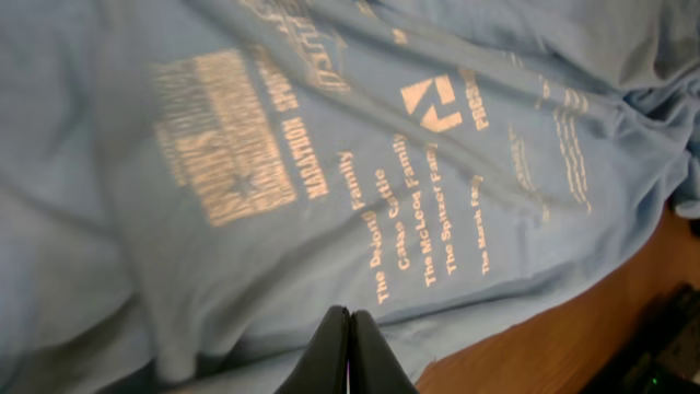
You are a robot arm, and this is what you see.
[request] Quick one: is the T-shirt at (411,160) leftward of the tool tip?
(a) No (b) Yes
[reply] a
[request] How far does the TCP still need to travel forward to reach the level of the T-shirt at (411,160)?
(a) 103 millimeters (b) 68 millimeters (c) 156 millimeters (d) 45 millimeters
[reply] c
